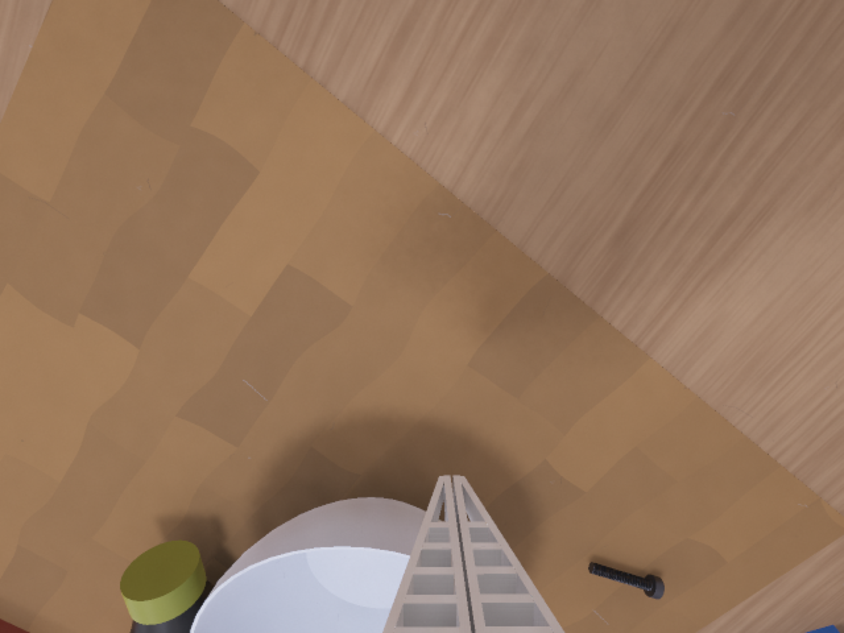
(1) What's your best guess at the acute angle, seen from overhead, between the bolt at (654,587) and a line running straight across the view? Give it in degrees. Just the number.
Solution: 19
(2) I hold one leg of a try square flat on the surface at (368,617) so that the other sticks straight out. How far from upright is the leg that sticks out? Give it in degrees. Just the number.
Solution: 48
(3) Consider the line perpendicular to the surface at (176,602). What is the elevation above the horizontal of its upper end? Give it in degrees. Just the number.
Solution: 45
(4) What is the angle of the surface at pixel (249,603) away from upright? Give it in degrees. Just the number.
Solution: 30
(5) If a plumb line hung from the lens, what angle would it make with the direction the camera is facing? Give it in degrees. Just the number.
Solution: 22
